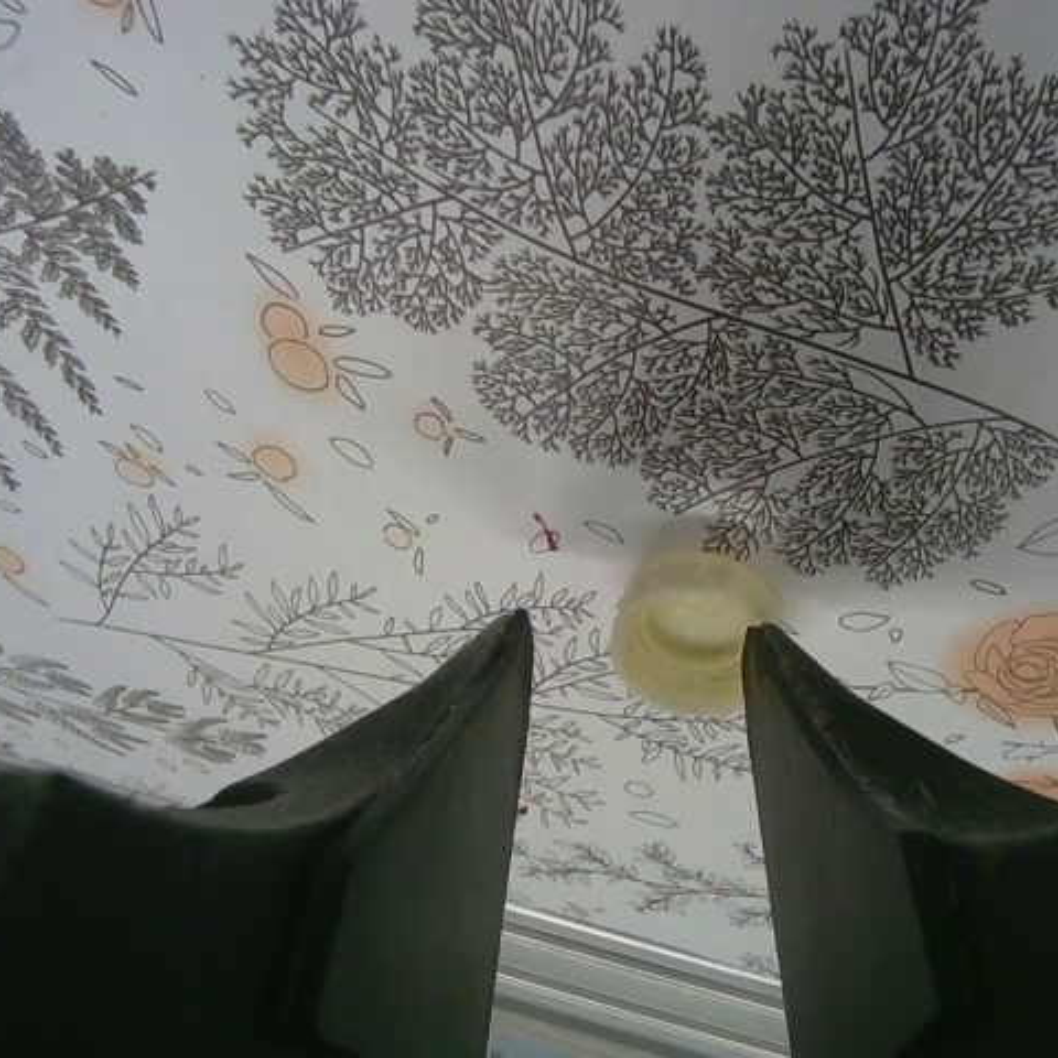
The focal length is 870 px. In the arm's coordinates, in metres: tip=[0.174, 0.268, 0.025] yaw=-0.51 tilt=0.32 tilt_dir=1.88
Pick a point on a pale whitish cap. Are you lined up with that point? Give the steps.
Pale whitish cap: pixel (688, 611)
Spot straight below the gripper: (651, 593)
Offset right in the picture ~ 0.007 m
Offset up in the picture ~ -0.003 m
Picture right, in the arm's axes = (cos(yaw), sin(yaw)) = (cos(-0.51), sin(-0.51)) = (0.873, -0.488)
Picture up, in the arm's axes = (-sin(yaw), cos(yaw)) = (0.488, 0.873)
Move = offset right * picture right + offset up * picture up = 0.007 * (0.873, -0.488) + (-0.003) * (0.488, 0.873) = (0.005, -0.006) m
Goal = tip + move = (0.174, 0.268) + (0.005, -0.006) = (0.179, 0.262) m
Distance to move = sqrt(0.005**2 + (-0.006)**2) = 0.008 m
Lined up (within 0.02 m)? 0.008 < 0.02, so yes
